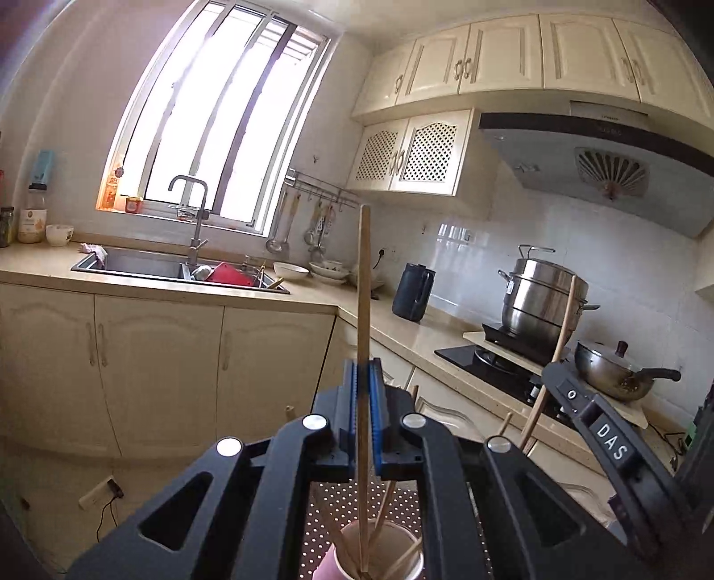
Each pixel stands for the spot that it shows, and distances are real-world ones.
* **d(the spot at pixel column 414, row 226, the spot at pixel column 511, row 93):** 96.7 cm
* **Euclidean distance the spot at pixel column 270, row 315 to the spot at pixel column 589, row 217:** 133.4 cm
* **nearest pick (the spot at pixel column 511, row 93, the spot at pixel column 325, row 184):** The spot at pixel column 511, row 93
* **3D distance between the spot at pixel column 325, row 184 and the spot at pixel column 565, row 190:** 125.0 cm
